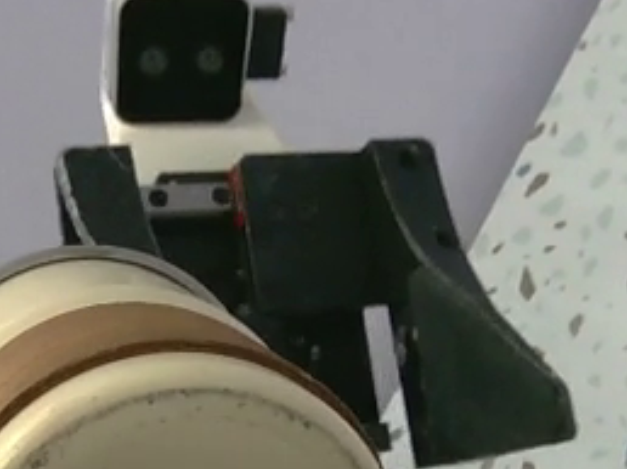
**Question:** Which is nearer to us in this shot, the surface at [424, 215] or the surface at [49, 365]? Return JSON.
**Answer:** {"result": "surface at [49, 365]"}

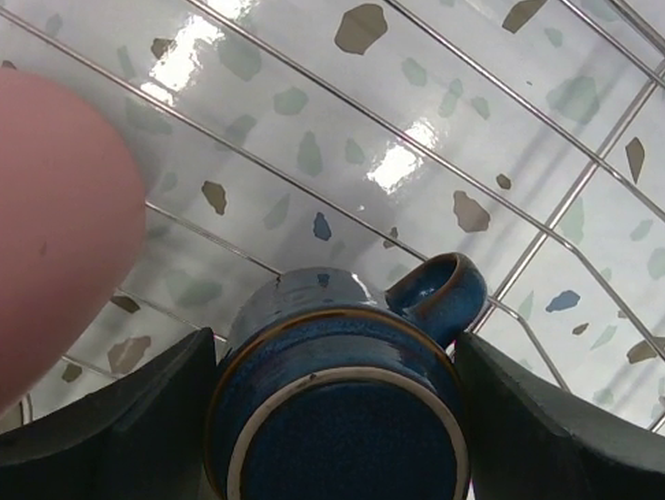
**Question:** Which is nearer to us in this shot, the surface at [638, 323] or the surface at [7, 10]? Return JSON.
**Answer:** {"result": "surface at [7, 10]"}

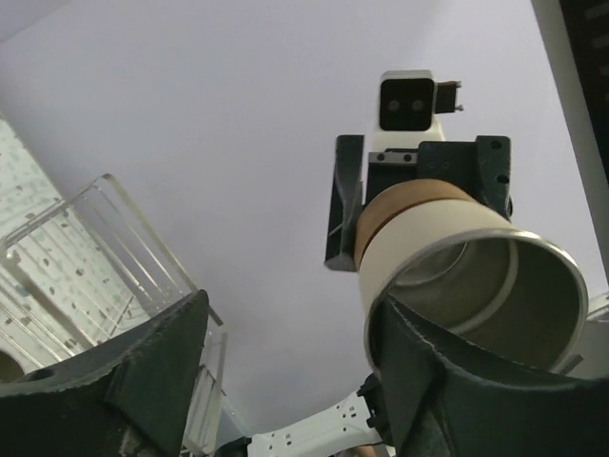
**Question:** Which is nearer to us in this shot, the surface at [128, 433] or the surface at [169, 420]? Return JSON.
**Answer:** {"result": "surface at [128, 433]"}

